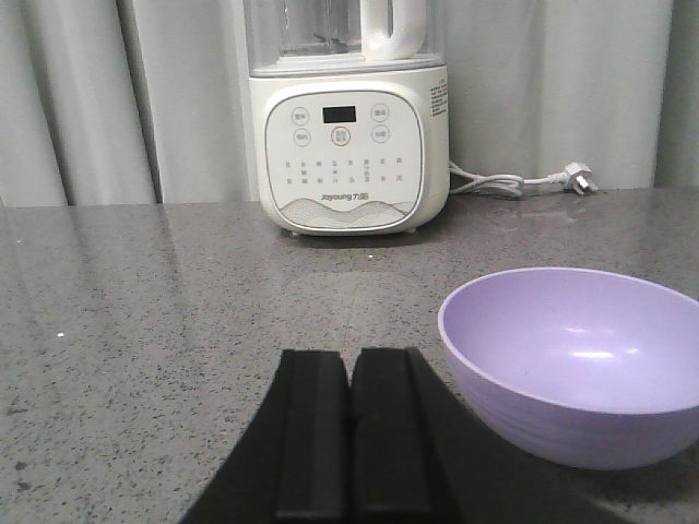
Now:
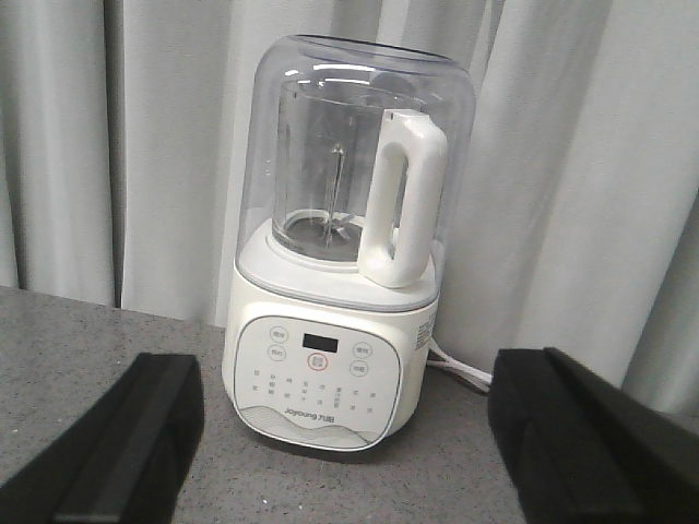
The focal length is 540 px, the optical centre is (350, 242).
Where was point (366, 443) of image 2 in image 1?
[403, 215]
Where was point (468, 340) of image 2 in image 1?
[492, 157]
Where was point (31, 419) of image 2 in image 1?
[94, 262]
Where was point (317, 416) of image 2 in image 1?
[351, 196]
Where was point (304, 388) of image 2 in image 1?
[334, 168]
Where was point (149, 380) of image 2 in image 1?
on the gripper
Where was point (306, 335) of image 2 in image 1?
[324, 109]
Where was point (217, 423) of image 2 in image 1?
[264, 243]
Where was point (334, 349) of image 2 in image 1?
[353, 118]
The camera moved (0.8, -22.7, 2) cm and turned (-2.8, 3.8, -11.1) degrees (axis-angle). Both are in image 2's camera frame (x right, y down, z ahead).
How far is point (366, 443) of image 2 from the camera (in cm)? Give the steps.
Match in image 1: (403, 215)
Lens distortion: small
Without the rotation = (403, 215) rotated by (2.8, -3.8, 11.1) degrees = (374, 196)
Shift in y = 196 − 443 = -247 px
Pixels from centre = 196 − 242 = -46 px
Depth = (focal length × move down − pixels from centre × move ahead) / shift = (540 × (-22.7) − (-46) × 2) / (-247) = (-12258 − (-92)) / (-247) = -12166 / (-247) = 49.3 cm
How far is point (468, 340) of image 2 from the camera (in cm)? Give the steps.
Match in image 1: (492, 157)
Lens distortion: small
Without the rotation = (492, 157) rotated by (2.8, -3.8, 11.1) degrees = (471, 157)
Shift in y = 157 − 340 = -183 px
Pixels from centre = 157 − 242 = -85 px
Depth = (focal length × move down − pixels from centre × move ahead) / shift = (540 × (-22.7) − (-85) × 2) / (-183) = (-12258 − (-170)) / (-183) = -12088 / (-183) = 66.1 cm
